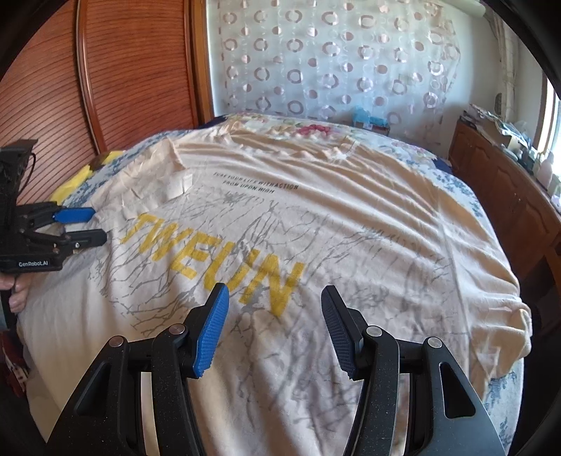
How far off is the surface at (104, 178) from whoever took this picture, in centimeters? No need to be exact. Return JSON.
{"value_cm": 29}
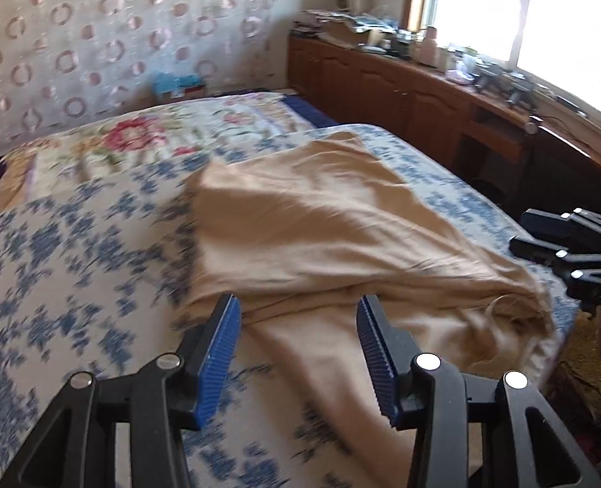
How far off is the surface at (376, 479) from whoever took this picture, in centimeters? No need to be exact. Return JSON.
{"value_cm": 15}
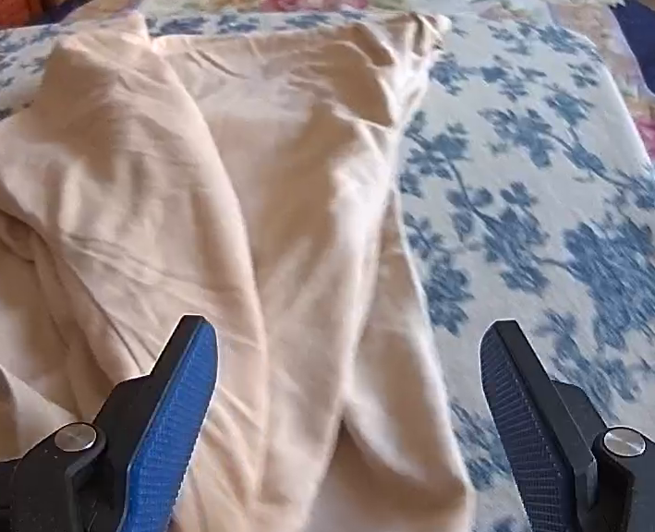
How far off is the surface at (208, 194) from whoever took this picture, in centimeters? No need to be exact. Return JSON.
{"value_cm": 21}
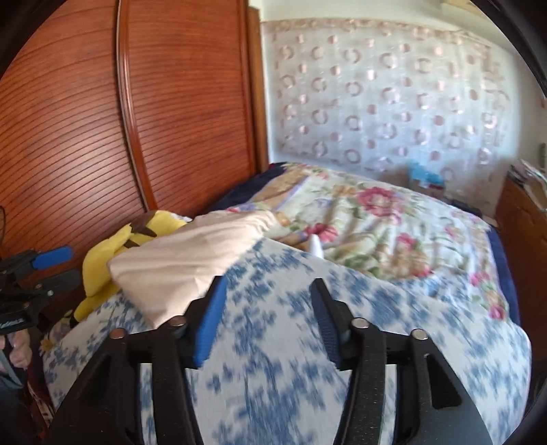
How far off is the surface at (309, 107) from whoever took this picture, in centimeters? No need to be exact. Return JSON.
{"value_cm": 172}
